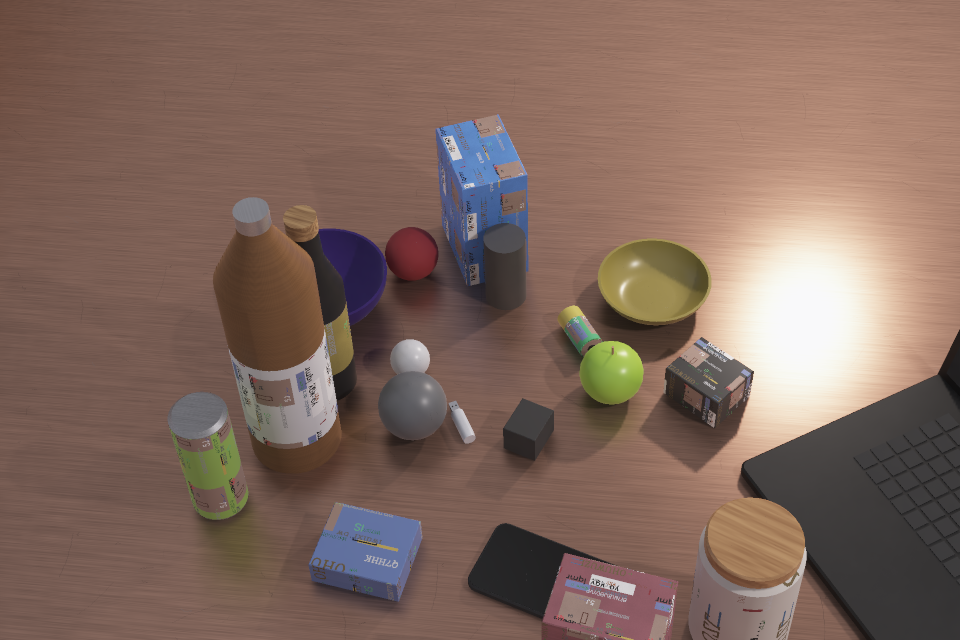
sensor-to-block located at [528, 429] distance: 1.43 meters
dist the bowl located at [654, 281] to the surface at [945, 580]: 0.44 meters
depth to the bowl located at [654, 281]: 1.59 meters
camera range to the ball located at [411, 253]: 1.56 meters
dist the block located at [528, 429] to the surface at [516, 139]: 0.45 meters
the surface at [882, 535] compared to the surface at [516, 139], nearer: The surface at [882, 535]
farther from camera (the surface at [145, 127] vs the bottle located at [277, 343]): The surface at [145, 127]
